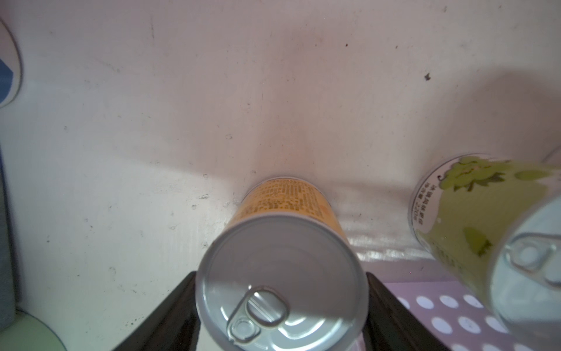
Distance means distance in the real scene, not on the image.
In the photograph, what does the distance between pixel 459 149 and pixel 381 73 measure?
69 millimetres

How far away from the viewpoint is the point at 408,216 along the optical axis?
0.14 metres

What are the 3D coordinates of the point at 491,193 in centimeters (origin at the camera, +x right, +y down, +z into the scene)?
(9.8, 0.9, 9.1)

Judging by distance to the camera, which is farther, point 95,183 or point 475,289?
point 95,183

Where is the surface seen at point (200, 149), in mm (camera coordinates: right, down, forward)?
(-58, -15, 141)

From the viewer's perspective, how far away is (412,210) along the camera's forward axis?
0.14 metres

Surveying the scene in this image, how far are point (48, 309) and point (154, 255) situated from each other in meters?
0.13

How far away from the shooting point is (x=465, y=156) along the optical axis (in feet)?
0.41

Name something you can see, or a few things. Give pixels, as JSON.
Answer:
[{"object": "orange-labelled can", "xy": [282, 258]}]

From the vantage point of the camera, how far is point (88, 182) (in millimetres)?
154

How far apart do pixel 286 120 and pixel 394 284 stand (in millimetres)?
142

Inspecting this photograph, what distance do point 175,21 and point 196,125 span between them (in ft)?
0.20

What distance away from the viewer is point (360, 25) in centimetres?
11.7

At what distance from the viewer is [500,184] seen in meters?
0.09

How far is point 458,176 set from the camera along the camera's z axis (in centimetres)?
11.2

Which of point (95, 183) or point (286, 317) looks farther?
point (95, 183)

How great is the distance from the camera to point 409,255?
14.6 cm

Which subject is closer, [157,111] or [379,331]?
[379,331]
